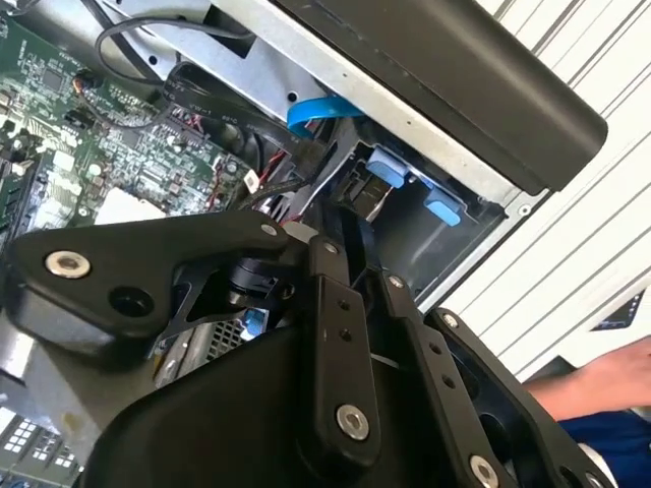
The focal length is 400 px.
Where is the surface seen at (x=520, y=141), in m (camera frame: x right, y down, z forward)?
(0.072, -0.037, 0.147)

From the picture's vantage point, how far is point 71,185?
31.3 centimetres

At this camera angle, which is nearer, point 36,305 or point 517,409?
point 36,305

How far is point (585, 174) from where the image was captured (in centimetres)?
32.7

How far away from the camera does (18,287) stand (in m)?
0.06

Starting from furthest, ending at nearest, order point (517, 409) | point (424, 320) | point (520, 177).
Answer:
point (520, 177) → point (424, 320) → point (517, 409)

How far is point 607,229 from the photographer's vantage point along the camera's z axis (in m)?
0.35

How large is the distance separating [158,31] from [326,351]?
0.603 ft

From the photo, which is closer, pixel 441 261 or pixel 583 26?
pixel 441 261

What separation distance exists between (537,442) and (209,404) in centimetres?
7.0

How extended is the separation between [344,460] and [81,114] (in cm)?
31.2

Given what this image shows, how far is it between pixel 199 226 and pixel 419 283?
0.438 feet

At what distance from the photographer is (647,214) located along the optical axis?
0.35 m

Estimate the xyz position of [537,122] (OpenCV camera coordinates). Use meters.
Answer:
(0.077, -0.043, 0.144)

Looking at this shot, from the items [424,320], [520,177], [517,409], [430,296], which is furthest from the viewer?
[430,296]

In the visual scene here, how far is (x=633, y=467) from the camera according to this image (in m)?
0.58

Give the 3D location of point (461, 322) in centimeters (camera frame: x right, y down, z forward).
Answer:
(4.2, 2.5, 12.3)

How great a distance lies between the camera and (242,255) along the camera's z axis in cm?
10.3

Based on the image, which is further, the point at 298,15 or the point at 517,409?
the point at 298,15

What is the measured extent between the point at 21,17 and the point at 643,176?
477 mm

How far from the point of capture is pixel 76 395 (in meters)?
0.06

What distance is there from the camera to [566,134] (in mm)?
147

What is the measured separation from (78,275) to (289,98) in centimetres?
16.4
